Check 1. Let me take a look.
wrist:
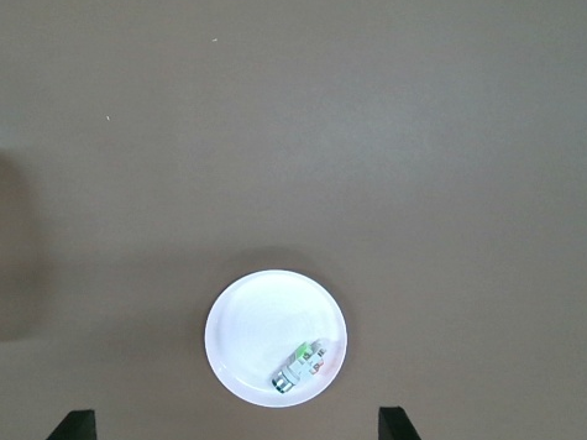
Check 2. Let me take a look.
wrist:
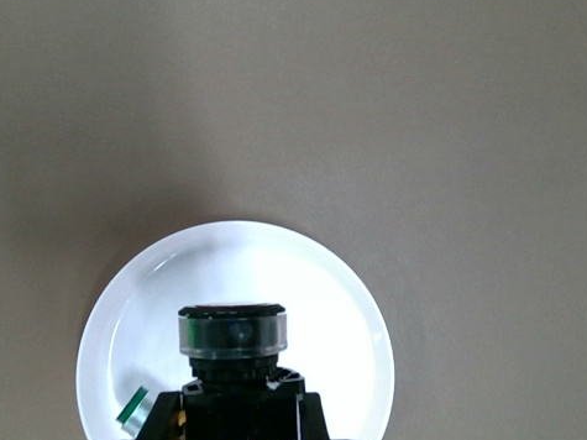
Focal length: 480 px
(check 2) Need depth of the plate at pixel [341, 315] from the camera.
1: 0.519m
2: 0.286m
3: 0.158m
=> 2
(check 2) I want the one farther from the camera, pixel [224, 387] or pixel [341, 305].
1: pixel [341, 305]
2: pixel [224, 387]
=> 1
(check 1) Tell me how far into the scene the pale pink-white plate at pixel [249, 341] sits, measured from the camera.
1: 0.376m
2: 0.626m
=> 2
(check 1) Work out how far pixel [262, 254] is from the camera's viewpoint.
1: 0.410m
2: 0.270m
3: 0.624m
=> 3
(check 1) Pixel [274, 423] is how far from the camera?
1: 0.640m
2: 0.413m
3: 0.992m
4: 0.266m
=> 1
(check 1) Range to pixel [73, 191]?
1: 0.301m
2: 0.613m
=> 2
